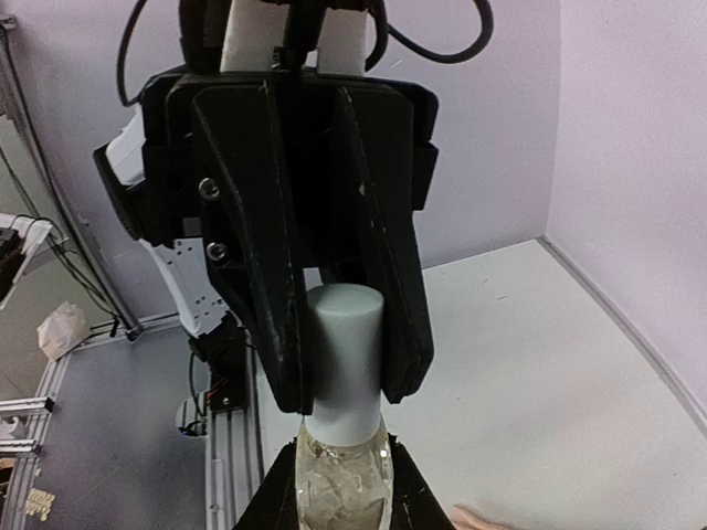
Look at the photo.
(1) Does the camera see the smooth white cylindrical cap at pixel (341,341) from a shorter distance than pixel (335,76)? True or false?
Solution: true
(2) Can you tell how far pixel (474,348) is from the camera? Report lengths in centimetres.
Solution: 66.0 centimetres
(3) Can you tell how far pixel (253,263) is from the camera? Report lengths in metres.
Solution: 0.072 metres
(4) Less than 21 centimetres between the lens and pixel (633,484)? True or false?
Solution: false
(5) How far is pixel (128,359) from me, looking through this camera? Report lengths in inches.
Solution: 29.7 inches
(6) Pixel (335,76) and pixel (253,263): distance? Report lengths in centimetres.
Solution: 8.0 centimetres
